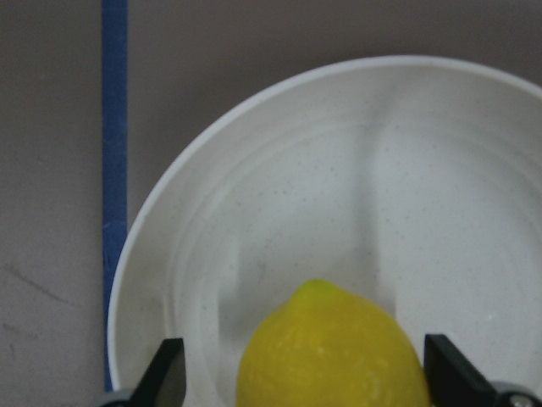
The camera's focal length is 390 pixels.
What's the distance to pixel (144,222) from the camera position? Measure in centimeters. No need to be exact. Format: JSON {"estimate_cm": 13}
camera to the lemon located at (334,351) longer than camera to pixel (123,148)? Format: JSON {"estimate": false}
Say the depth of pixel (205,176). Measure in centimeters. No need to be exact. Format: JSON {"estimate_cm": 14}
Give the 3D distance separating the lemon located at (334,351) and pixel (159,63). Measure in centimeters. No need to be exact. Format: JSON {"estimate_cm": 12}
